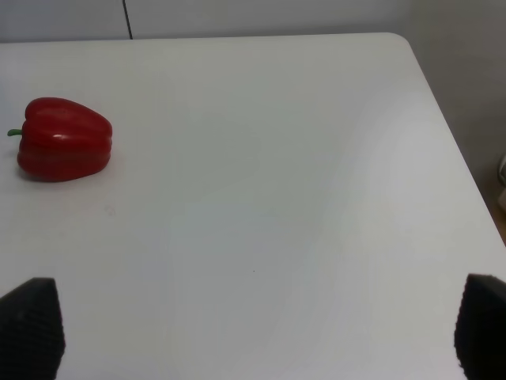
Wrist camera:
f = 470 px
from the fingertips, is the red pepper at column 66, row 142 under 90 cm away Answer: yep
